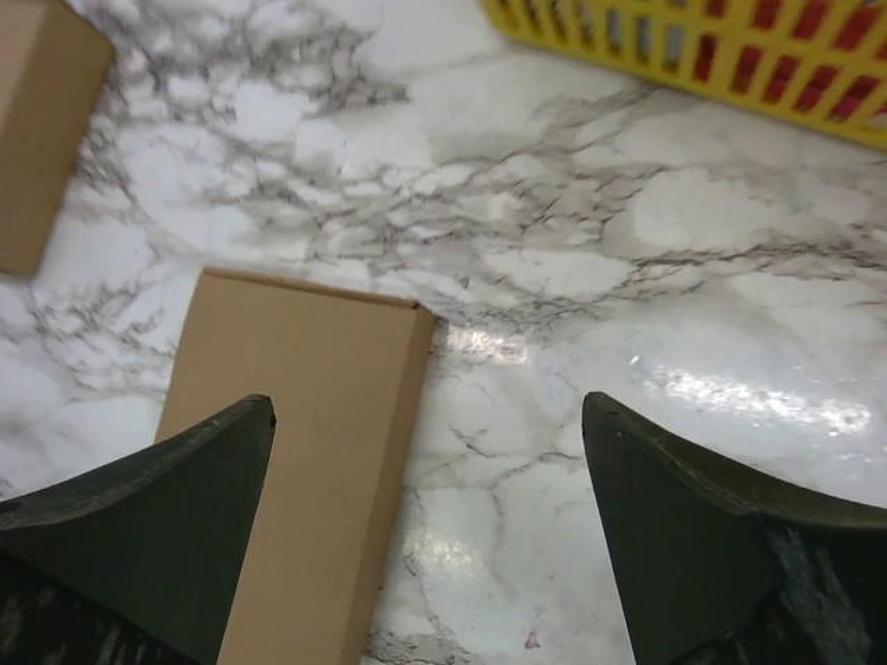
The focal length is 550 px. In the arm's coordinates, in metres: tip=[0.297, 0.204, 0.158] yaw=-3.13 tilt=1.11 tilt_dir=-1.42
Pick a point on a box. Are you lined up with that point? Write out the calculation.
Box: at (57, 58)
Where the gripper would land, going straight down: (510, 430)
Error right in the image ≈ -0.282 m
Error up in the image ≈ 0.247 m
Image right, in the arm's axes = (cos(yaw), sin(yaw)) = (cos(-3.13), sin(-3.13)) = (-1.000, -0.012)
Image up, in the arm's axes = (-sin(yaw), cos(yaw)) = (0.012, -1.000)
Move = error right * image right + error up * image up = -0.282 * (-1.000, -0.012) + 0.247 * (0.012, -1.000) = (0.285, -0.244) m
Target = tip + move = (0.297, 0.204) + (0.285, -0.244) = (0.582, -0.040) m
Distance to move = sqrt(0.285^2 + (-0.244)^2) = 0.375 m
Lined up (within 0.02 m)? 0.375 >= 0.02, so no
